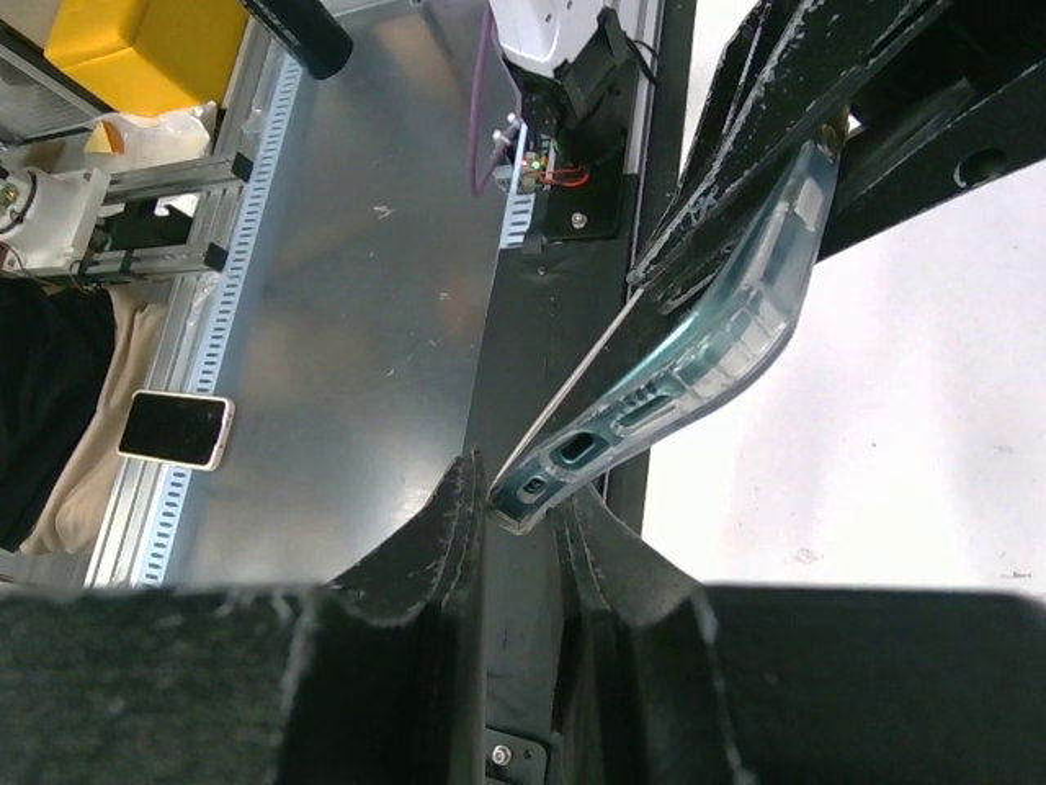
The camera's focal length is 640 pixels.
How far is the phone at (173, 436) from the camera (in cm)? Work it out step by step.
True size ≈ 7.6 cm
Opposite edges: (169, 464), (181, 395)
Size in pixels = √((181 − 169)² + (464 − 395)²) = 70 px
Distance from the camera = focal length × true size ÷ size in pixels = 640 × 7.6 ÷ 70 = 69.5 cm
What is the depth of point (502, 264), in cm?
58.5
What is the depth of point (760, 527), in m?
0.441
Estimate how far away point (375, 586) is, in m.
0.077
